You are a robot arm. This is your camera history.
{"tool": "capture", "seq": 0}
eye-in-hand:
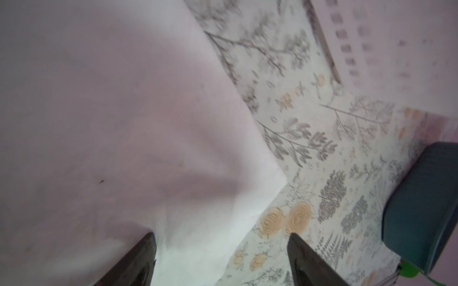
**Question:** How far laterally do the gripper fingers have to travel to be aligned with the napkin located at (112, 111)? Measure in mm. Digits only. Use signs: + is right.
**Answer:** -49

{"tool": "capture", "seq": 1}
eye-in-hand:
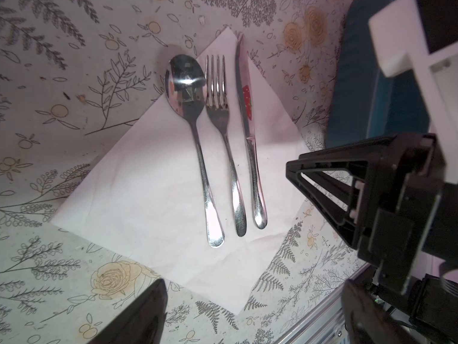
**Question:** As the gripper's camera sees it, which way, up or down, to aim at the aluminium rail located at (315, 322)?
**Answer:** down

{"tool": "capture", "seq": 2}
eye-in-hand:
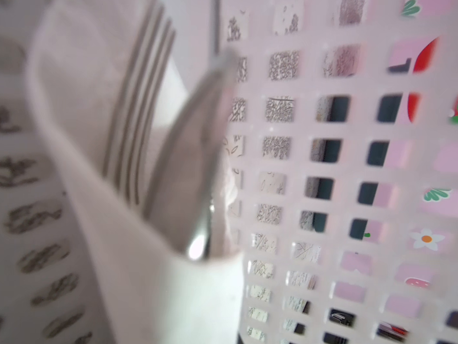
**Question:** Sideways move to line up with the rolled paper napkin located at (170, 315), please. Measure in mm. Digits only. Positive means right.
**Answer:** -8

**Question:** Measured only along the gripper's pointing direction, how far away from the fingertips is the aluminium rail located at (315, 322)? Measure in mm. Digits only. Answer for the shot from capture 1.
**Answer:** 124

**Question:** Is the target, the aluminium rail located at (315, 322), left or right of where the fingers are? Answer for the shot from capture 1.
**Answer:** right

